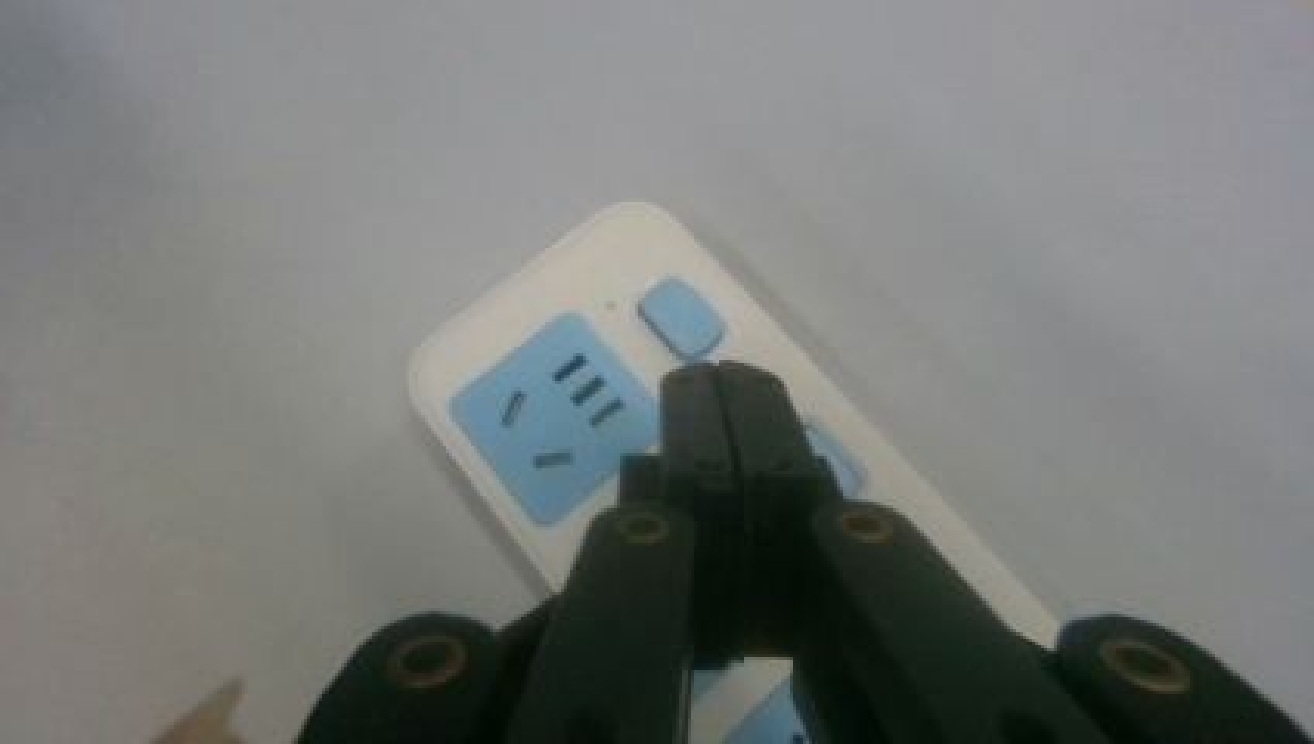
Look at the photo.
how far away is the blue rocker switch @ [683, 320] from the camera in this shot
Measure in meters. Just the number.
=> 0.144
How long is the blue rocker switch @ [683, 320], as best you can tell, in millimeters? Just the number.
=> 18
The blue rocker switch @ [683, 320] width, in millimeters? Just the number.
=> 13
